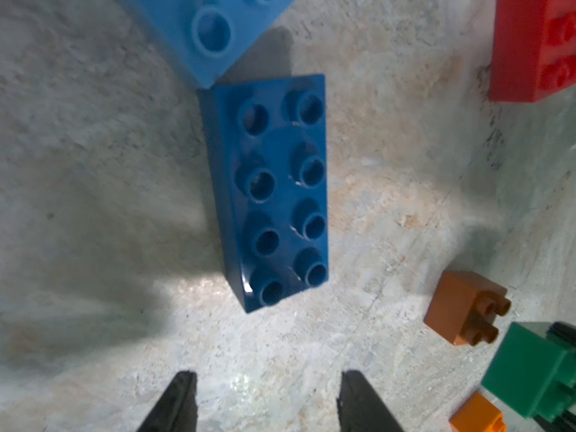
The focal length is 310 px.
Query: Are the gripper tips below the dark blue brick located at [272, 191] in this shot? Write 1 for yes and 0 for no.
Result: 1
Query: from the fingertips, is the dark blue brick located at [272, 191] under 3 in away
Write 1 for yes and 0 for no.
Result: 1
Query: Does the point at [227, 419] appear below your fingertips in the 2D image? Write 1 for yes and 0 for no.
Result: 1
